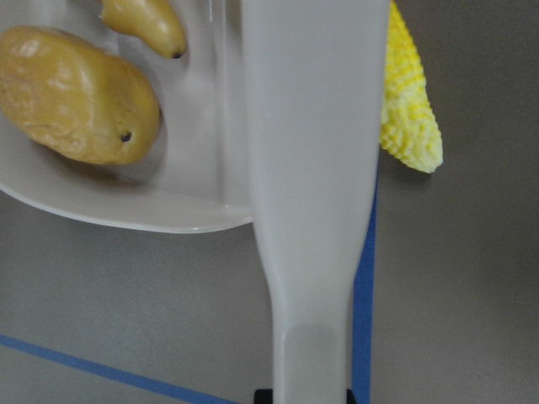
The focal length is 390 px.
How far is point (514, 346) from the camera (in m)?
0.177
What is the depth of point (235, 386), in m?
0.245
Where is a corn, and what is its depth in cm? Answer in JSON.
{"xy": [410, 136], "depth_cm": 16.3}
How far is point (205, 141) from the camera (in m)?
0.218
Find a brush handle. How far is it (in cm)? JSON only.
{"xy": [315, 52], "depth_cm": 9.0}
